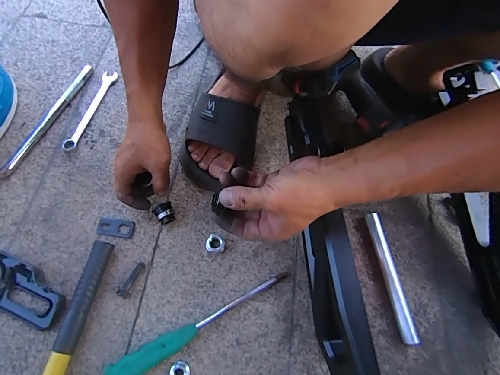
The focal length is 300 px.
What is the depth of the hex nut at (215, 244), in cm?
43.3
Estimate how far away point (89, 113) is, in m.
0.526
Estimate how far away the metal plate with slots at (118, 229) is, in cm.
44.2
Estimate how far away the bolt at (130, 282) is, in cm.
40.8
